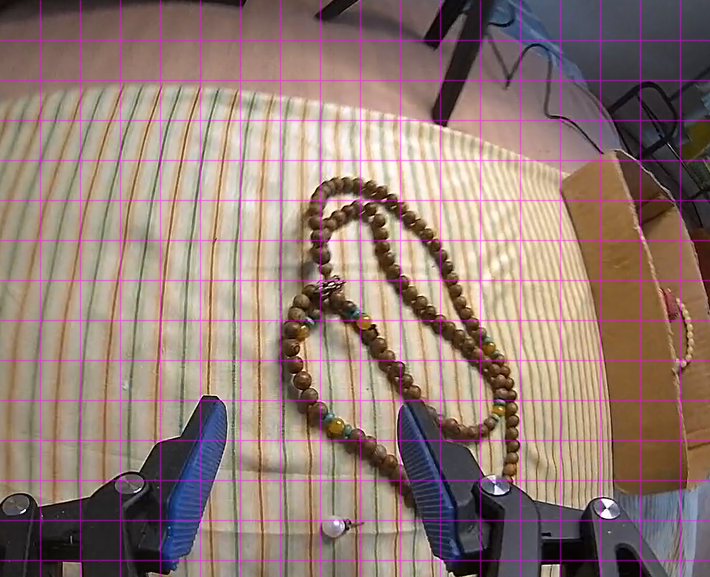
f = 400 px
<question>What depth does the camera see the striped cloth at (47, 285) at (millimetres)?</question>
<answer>117 millimeters</answer>
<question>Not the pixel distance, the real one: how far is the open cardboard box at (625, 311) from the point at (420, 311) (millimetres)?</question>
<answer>170 millimeters</answer>
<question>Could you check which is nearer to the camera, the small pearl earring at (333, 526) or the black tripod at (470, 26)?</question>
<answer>the small pearl earring</answer>
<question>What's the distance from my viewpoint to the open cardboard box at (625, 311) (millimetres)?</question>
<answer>237 millimeters</answer>
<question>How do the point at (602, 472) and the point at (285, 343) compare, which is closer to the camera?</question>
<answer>the point at (285, 343)</answer>
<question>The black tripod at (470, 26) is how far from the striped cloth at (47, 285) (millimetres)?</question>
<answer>283 millimeters</answer>
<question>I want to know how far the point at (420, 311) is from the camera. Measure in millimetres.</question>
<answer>188 millimeters</answer>
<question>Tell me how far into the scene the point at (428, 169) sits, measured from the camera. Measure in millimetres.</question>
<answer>229 millimeters</answer>
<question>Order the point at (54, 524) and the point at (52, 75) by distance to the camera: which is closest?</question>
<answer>the point at (54, 524)</answer>
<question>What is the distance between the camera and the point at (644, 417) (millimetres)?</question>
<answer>210 millimeters</answer>
